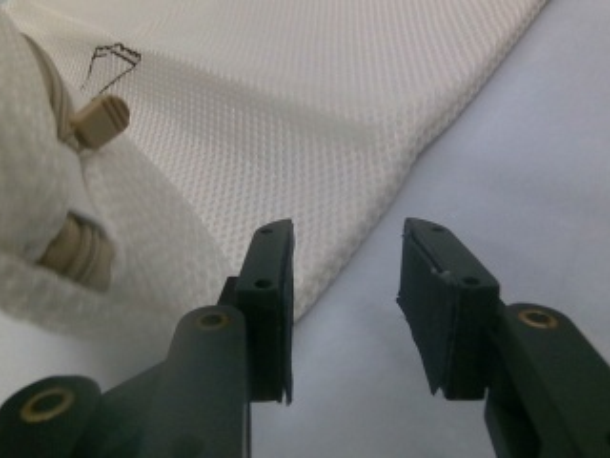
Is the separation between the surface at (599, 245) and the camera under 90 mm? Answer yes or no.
no
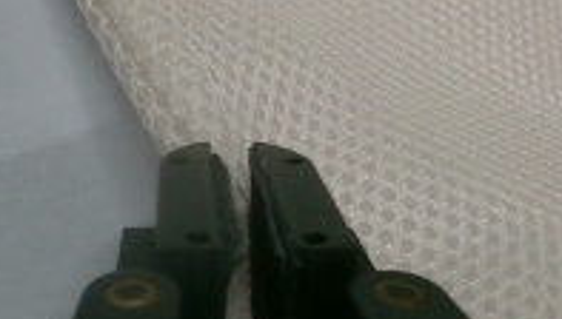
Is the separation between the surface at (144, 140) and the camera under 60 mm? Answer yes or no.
no
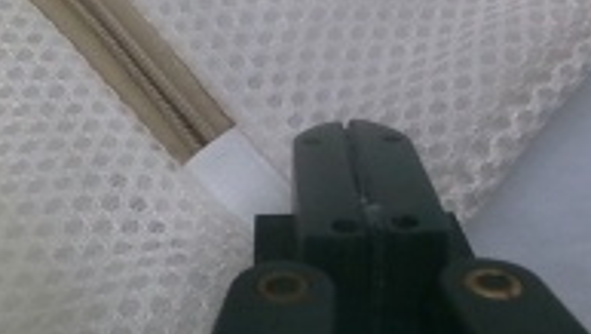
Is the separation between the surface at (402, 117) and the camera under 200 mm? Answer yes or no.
yes
